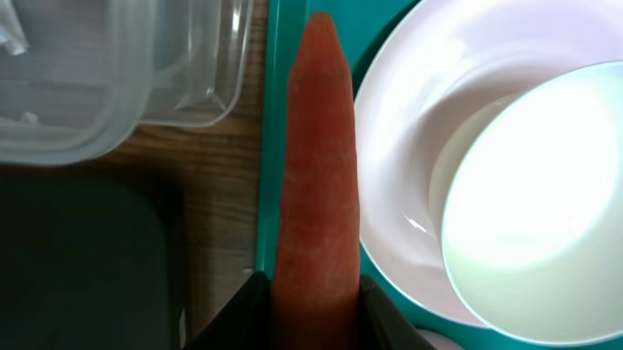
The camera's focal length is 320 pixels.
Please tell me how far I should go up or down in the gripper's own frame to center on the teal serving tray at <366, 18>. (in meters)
0.073 meters up
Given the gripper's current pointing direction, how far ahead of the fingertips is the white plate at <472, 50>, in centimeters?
9.1 centimeters
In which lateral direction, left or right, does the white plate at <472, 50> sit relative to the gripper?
Right
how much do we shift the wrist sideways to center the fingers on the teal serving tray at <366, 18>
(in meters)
0.027 meters to the right
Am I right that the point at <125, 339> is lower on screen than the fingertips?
Yes
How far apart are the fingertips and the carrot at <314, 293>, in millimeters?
24 millimeters
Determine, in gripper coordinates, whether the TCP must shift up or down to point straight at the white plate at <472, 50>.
Up
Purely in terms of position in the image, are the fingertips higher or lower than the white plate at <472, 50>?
Lower
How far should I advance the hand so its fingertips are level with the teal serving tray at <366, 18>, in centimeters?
10.0 centimeters
